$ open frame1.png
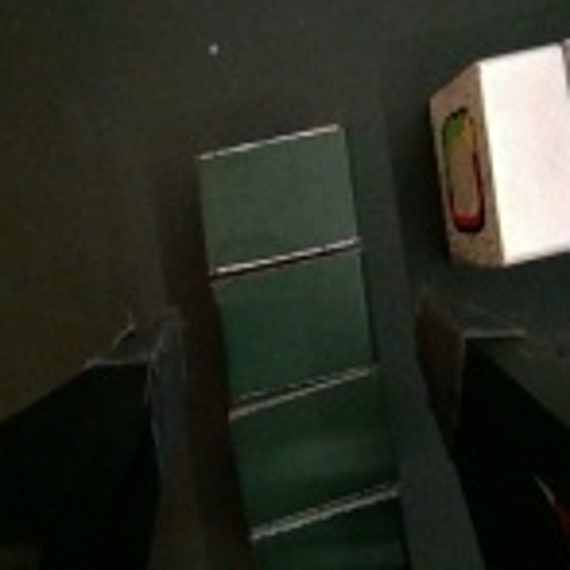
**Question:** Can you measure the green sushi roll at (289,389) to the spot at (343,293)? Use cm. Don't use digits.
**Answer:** Two centimetres.

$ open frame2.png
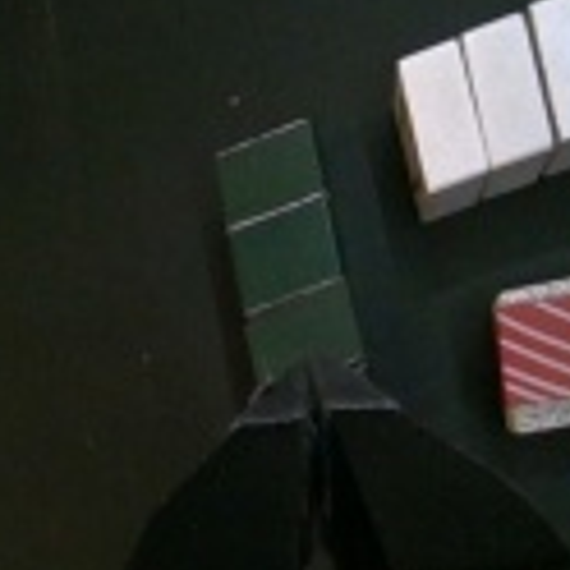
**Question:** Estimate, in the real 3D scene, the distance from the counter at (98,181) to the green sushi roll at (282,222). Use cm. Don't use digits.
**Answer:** Ten centimetres.

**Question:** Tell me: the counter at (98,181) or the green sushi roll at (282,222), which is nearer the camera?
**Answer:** The green sushi roll.

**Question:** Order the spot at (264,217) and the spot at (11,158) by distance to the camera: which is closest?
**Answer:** The spot at (264,217).

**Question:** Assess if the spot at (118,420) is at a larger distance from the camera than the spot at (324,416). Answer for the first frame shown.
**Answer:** No.

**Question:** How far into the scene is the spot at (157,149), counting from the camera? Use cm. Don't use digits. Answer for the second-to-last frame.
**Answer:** Eighteen centimetres.

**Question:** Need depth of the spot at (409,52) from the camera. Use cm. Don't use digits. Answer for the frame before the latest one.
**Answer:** Eighteen centimetres.

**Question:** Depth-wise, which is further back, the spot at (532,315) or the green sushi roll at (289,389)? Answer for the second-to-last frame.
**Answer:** The spot at (532,315).

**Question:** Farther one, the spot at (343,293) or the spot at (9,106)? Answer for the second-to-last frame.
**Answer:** The spot at (9,106).

